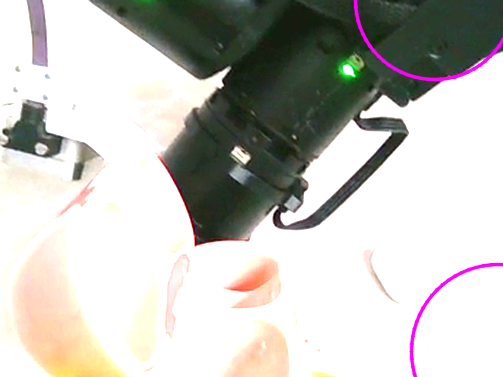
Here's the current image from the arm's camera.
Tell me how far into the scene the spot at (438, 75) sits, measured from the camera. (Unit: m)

0.209 m

